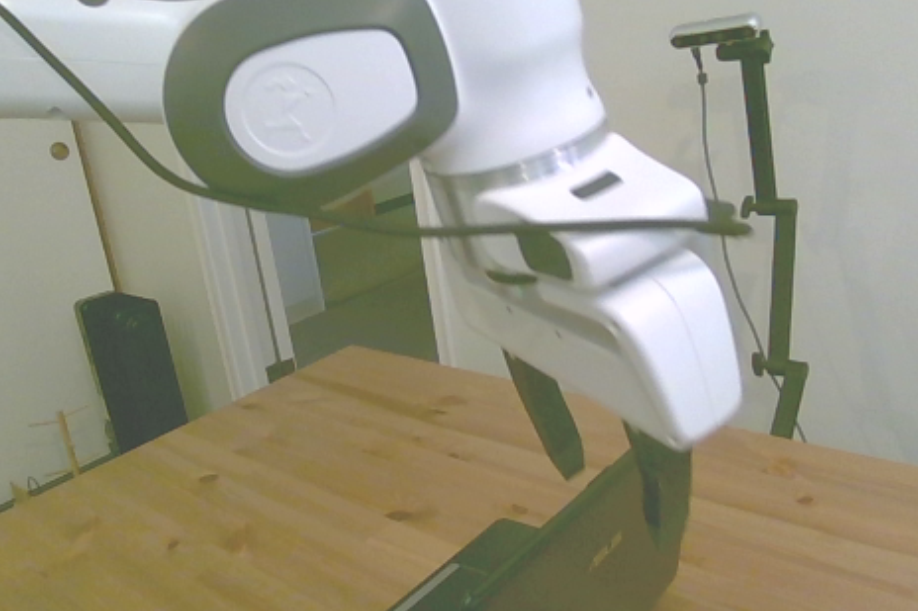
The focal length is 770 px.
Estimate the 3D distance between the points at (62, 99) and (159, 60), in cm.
4.9
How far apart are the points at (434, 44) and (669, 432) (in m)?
0.176
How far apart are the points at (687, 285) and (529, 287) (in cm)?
7.8
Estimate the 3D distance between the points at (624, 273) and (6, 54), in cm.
29.7
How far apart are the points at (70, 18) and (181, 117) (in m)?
0.129
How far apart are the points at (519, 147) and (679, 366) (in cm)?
10.7
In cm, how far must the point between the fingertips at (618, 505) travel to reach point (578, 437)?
4.6
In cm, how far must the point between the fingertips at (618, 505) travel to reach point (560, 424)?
5.5
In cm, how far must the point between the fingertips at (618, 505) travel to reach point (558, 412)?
6.0
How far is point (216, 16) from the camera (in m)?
0.275
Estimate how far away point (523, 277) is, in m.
0.350
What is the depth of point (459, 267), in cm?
43.8
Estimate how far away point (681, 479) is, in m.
0.371
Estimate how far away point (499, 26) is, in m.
0.296
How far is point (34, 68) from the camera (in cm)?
36.3
